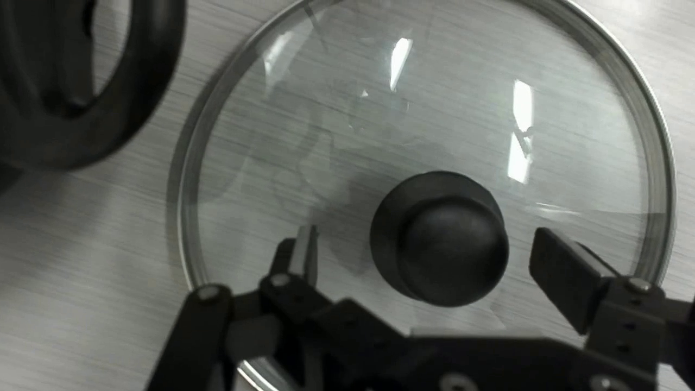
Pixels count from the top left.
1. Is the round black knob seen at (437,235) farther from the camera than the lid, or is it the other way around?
the lid
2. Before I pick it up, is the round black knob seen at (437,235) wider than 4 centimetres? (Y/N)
Y
